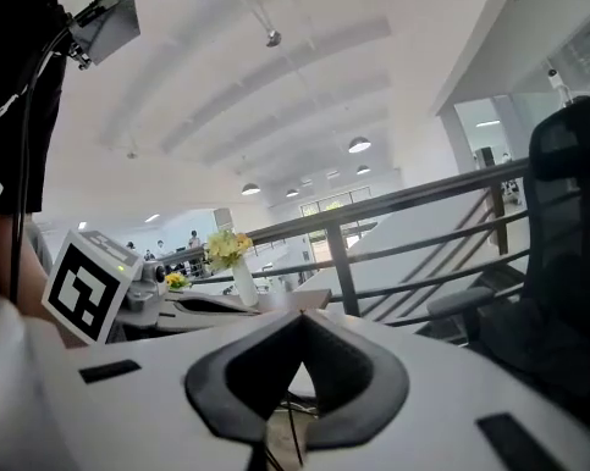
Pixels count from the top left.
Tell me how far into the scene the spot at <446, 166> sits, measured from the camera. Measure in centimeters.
From the viewpoint of this photo, the spot at <446, 166> is 258 cm away.
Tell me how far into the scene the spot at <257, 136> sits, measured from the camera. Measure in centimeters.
From the viewpoint of this photo, the spot at <257, 136> is 443 cm away.
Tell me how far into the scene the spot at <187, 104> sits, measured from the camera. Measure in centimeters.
From the viewpoint of this photo, the spot at <187, 104> is 278 cm away.
